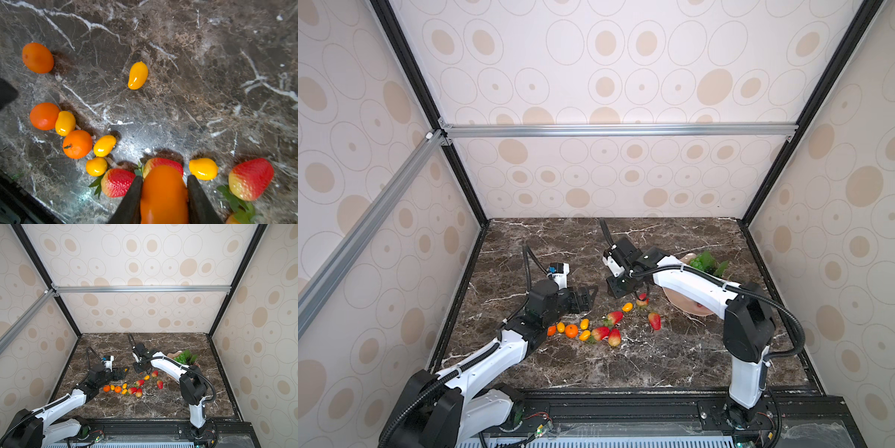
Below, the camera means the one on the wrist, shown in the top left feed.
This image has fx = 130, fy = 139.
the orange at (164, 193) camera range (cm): 7.6
